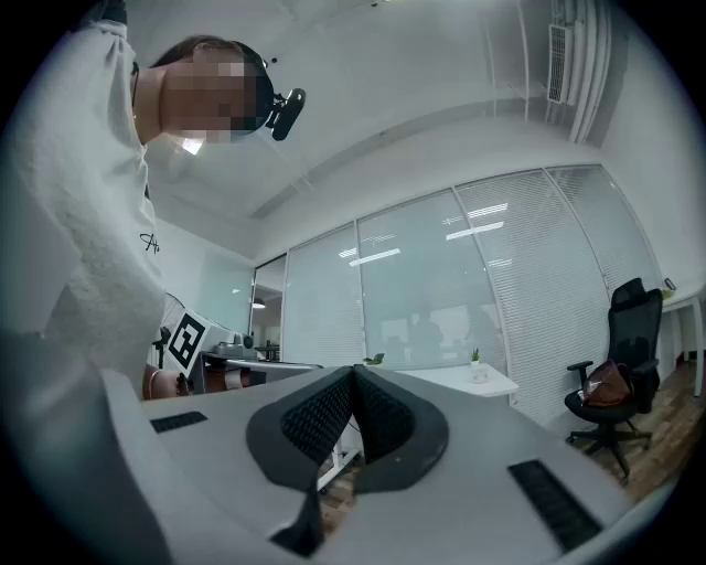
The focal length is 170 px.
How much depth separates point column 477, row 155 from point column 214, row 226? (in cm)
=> ~88 cm
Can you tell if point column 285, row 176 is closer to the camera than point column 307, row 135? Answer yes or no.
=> No
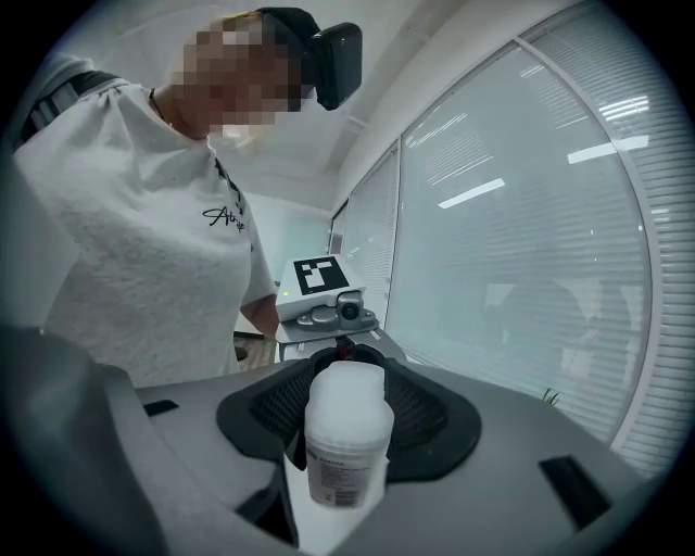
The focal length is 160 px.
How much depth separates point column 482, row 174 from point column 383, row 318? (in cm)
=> ~50 cm
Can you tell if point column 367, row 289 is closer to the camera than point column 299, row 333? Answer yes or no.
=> No
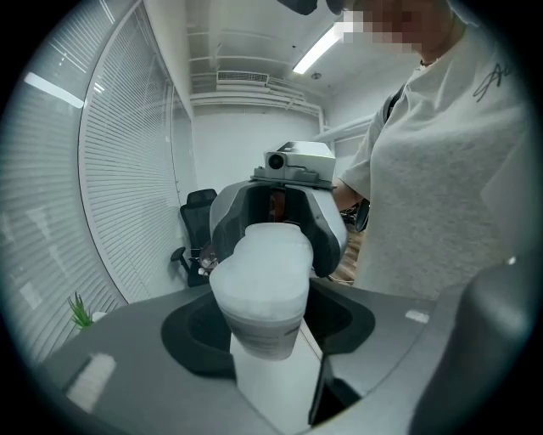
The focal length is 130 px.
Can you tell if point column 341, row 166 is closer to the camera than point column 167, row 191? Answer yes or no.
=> No
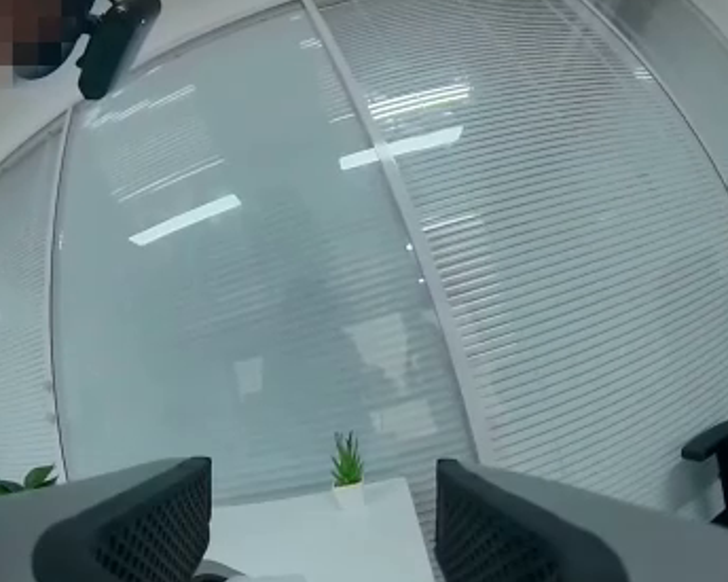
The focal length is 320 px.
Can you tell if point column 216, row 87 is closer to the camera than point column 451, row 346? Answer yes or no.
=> No
